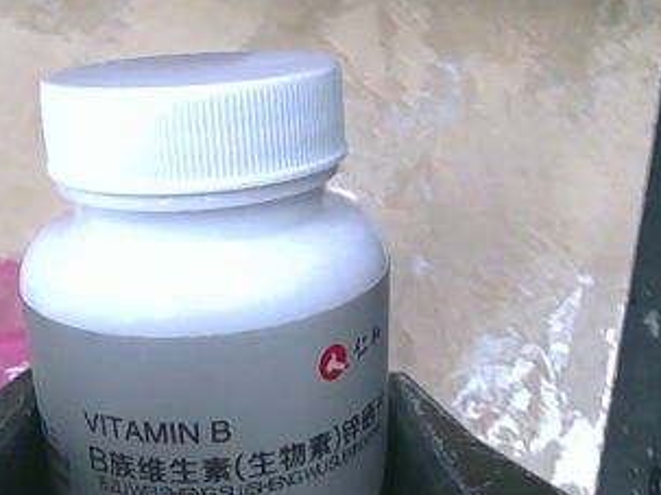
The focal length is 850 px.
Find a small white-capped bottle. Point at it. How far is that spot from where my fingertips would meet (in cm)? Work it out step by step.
Where the fingertips would meet: at (226, 389), depth ≈ 14.8 cm
Small white-capped bottle: at (208, 297), depth ≈ 9.6 cm
Ahead = object depth - fingertip depth = 9.6 - 14.8 = -5.2 cm
Right of the fingertips ≈ 0.1 cm
Down from the fingertips ≈ -1.9 cm
Total distance = √(ahead² + right² + down²) = √((-5.2)² + 0.1² + (-1.9)²) = 5.5 cm
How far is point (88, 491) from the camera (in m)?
0.108
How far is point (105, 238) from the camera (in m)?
0.102
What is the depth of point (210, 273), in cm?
9.7
